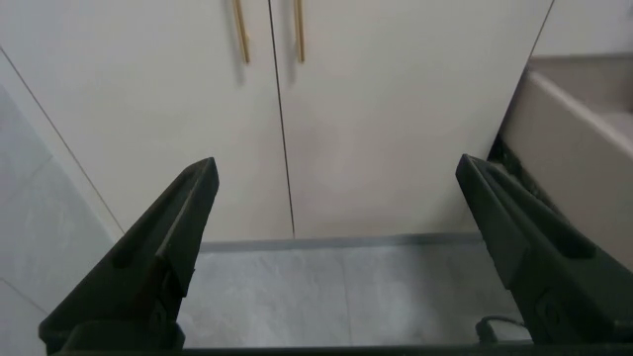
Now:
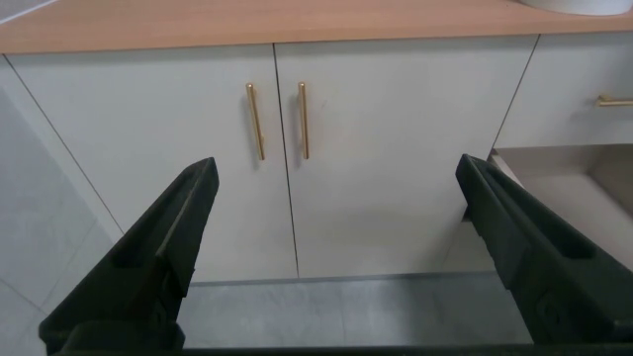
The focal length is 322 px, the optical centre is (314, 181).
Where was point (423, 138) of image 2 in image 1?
[444, 42]
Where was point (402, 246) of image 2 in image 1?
[414, 197]
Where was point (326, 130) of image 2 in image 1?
[326, 26]
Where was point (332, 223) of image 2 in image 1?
[333, 164]
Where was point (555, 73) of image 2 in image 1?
out of view
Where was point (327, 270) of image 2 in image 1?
[328, 229]
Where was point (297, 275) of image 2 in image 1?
[293, 235]
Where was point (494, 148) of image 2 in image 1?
[528, 59]
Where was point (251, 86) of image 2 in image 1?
out of view
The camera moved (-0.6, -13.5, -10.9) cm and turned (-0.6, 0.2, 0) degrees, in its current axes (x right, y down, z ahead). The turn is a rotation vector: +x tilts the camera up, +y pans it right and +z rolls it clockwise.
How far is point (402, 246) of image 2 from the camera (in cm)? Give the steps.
Same point in image 1: (414, 197)
Lens distortion: small
Corrected for the turn = (414, 197) rotated by (0.6, -0.2, 0) degrees = (413, 194)
Parallax in y = 194 - 246 = -52 px
Pixels from centre = 194 - 181 = 13 px
Depth = (focal length * move down - pixels from centre * move ahead) / parallax = (322 * (-13.5) - 13 * (-10.9)) / (-52) = (-4347 - (-141.7)) / (-52) = -4205.3 / (-52) = 80.9 cm
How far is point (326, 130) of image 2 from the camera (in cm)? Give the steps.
Same point in image 1: (326, 26)
Lens distortion: small
Corrected for the turn = (326, 26) rotated by (0.6, -0.2, 0) degrees = (325, 22)
Parallax in y = 22 - 130 = -108 px
Pixels from centre = 22 - 181 = -159 px
Depth = (focal length * move down - pixels from centre * move ahead) / parallax = (322 * (-13.5) - (-159) * (-10.9)) / (-108) = (-4347 - 1733.1) / (-108) = -6080.1 / (-108) = 56.3 cm
